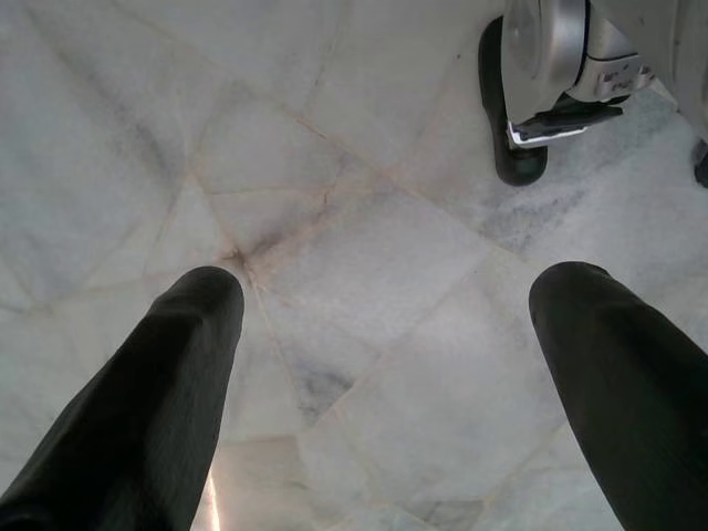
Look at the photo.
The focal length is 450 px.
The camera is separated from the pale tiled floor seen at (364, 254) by 62 cm.
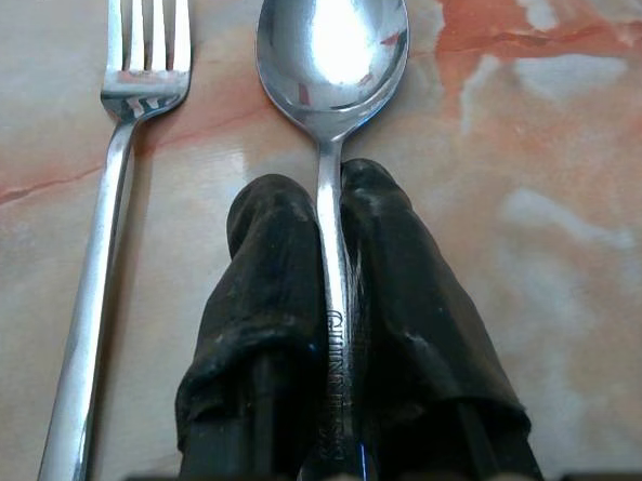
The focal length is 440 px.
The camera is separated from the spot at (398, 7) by 13 cm.
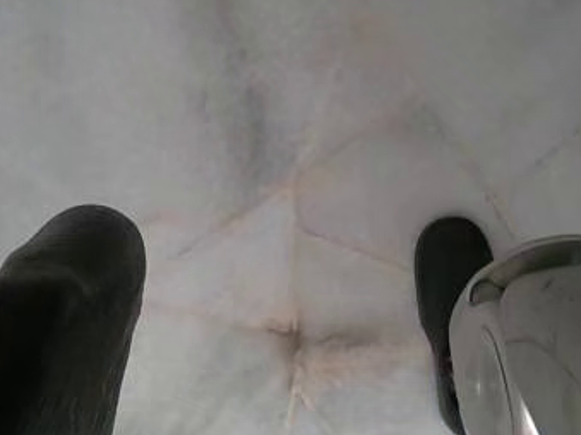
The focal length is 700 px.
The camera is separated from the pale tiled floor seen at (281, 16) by 61 cm.
